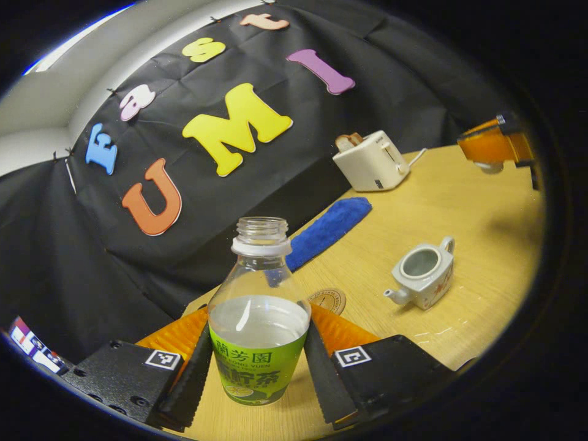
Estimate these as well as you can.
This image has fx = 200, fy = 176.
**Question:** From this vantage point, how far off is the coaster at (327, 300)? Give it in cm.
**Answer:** 28.3 cm

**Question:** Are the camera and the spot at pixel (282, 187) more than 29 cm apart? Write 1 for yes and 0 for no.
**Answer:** 1

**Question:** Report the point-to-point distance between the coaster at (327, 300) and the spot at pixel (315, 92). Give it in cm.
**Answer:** 72.0 cm

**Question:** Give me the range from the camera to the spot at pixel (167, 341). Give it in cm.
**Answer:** 6.9 cm

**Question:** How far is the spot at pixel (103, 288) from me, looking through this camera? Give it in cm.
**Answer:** 42.9 cm

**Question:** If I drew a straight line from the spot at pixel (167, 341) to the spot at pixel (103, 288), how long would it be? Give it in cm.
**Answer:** 77.7 cm

